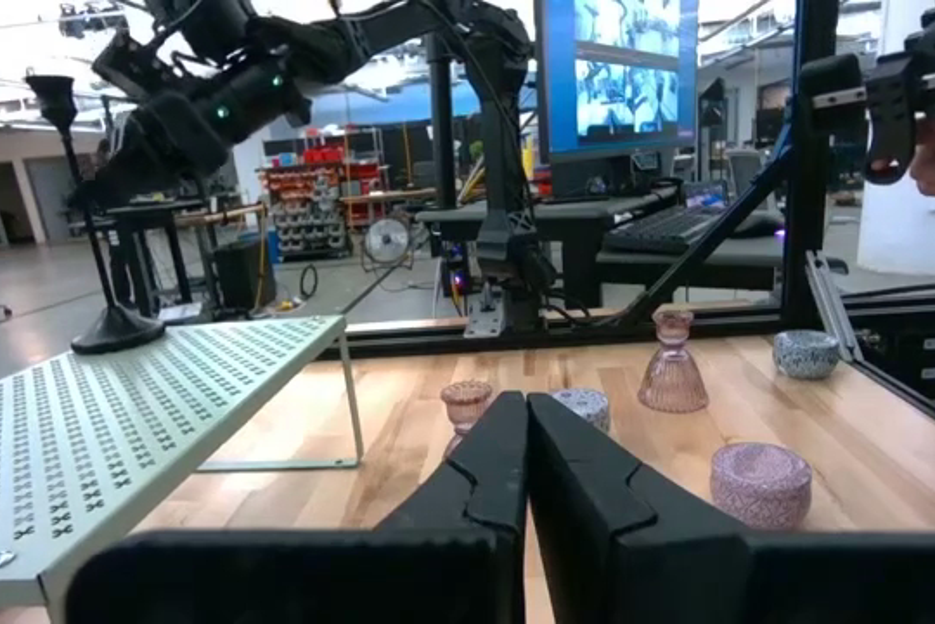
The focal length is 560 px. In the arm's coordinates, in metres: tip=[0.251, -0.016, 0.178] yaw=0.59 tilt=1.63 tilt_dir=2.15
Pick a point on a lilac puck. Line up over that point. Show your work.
Lilac puck: pixel (759, 474)
Where the gripper would land: below the picture
Gap right in the picture ≈ 0.166 m
Gap up in the picture ≈ 0.232 m
Picture right, in the arm's axes = (cos(yaw), sin(yaw)) = (cos(0.59), sin(0.59)) = (0.831, 0.556)
Picture up, in the arm's axes = (-sin(yaw), cos(yaw)) = (-0.556, 0.831)
Move = gap right * picture right + gap up * picture up = 0.166 * (0.831, 0.556) + 0.232 * (-0.556, 0.831) = (0.009, 0.285) m
Target = tip + move = (0.251, -0.016) + (0.009, 0.285) = (0.260, 0.269) m
Distance to move = sqrt(0.009^2 + 0.285^2) = 0.285 m
Lined up before moving (within 0.02 m)? 0.285 >= 0.02, so no
